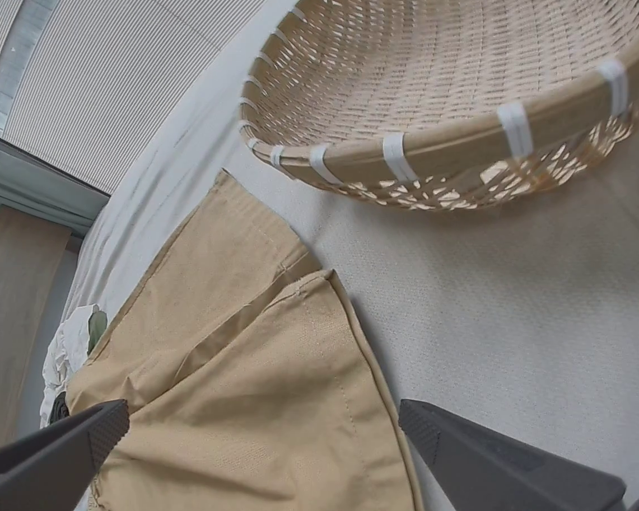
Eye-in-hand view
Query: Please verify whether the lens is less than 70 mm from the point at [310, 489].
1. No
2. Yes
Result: 1
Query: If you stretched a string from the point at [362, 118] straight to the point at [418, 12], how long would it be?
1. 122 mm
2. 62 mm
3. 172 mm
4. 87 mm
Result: 1
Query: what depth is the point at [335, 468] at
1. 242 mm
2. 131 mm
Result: 2
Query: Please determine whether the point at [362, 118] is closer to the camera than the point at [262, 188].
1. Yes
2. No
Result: 1
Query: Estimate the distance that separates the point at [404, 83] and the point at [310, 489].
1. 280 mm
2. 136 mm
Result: 1
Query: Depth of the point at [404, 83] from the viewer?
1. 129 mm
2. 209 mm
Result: 2
